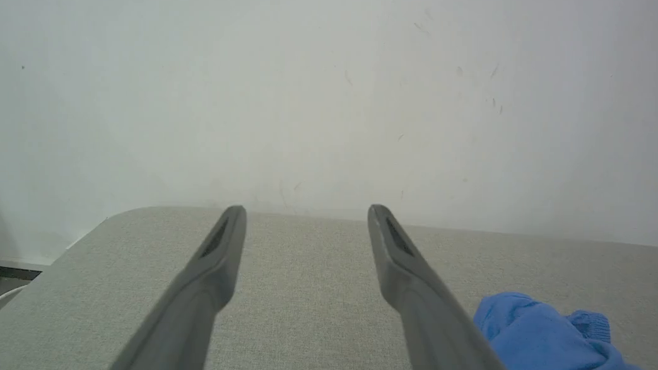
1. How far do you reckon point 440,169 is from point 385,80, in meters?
roughly 0.222 meters
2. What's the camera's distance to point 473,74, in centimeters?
I'd say 56.2 centimeters.
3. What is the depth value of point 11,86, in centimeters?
I'd estimate 58.2 centimeters.
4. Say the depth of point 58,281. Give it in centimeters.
I'd say 37.4 centimeters.
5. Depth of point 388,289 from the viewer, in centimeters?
I'd say 8.1 centimeters.
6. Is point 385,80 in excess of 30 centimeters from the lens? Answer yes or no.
Yes
